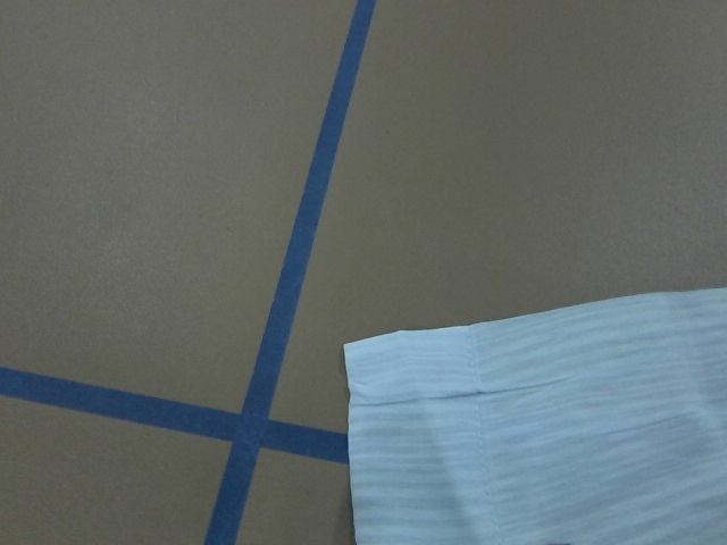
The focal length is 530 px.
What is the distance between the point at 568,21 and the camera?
28.0 cm

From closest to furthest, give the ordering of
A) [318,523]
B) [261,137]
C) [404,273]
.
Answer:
[318,523]
[404,273]
[261,137]

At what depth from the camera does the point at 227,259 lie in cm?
21.7

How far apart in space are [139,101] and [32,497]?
0.175 metres

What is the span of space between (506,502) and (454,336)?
0.198ft

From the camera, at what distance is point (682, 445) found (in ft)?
0.612

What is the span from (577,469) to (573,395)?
2.6 cm

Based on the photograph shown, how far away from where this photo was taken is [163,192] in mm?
230

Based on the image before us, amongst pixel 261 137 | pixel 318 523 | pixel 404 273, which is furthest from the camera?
pixel 261 137

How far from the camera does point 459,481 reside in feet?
0.594

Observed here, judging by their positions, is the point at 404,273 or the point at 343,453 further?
the point at 404,273

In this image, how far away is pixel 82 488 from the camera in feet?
0.591

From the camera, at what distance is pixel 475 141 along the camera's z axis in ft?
0.805

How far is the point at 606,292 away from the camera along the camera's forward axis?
0.704 feet

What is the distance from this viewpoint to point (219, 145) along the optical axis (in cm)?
24.1

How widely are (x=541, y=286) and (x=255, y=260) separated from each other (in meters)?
0.117

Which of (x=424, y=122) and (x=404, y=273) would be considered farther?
(x=424, y=122)

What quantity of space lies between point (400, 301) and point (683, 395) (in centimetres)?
11.0

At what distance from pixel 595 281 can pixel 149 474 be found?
0.606 ft

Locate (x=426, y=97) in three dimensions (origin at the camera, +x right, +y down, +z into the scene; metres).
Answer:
(0.030, -0.087, 0.256)

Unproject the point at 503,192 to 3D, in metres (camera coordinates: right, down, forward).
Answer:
(0.062, -0.037, 0.234)

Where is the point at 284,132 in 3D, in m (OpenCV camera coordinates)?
(-0.037, -0.067, 0.246)

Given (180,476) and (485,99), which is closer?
(180,476)
